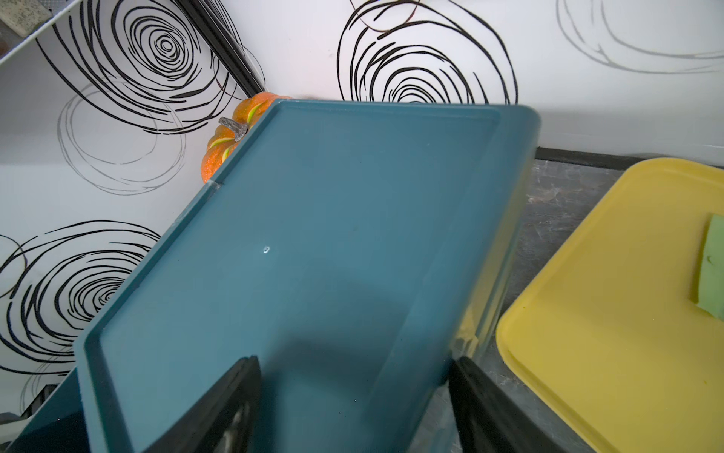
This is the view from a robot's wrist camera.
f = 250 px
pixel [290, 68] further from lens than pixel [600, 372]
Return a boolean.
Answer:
true
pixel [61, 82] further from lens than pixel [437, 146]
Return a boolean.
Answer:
true
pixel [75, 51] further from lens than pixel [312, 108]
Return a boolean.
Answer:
true
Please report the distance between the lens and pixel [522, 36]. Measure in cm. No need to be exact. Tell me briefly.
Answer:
It's about 29 centimetres away.
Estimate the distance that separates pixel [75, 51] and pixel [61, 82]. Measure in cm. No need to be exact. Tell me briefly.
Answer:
They're about 6 centimetres apart.
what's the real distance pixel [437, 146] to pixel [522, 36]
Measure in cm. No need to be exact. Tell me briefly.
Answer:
Around 28 centimetres, point to point.
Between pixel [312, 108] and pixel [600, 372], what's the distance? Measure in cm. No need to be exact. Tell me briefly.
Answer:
roughly 31 centimetres
